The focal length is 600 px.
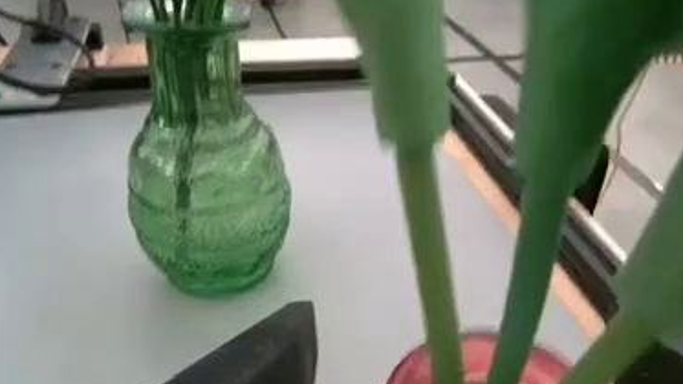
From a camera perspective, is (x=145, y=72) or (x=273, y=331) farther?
(x=145, y=72)

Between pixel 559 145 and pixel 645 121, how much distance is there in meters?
2.920

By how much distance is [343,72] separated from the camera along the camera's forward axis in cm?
54.2

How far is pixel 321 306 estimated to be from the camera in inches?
11.83

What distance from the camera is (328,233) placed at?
1.157 feet

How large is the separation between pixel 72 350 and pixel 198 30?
15.2cm

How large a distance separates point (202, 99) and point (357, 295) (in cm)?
12.4

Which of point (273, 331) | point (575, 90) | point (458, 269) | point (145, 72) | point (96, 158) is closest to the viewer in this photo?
point (575, 90)

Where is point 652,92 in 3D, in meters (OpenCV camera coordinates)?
(1.610, -0.519, 2.932)

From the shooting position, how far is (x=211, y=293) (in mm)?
299

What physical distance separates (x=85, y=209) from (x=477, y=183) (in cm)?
24.7

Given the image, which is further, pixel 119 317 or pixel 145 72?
pixel 145 72

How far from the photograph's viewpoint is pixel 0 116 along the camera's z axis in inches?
18.16

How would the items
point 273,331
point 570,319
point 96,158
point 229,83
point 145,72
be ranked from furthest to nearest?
point 145,72 > point 96,158 > point 570,319 > point 229,83 > point 273,331

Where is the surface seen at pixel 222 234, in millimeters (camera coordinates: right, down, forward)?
(-53, 20, 276)

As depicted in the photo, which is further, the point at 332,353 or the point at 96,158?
the point at 96,158

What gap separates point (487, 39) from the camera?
11.265ft

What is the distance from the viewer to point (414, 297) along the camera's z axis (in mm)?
306

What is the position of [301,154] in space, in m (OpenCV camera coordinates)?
(-0.027, -0.026, 0.432)

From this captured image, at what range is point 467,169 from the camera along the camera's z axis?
419 mm

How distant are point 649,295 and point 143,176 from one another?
24.9 centimetres

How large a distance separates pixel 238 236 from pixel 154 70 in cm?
8.0

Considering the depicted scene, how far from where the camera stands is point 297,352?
0.090m
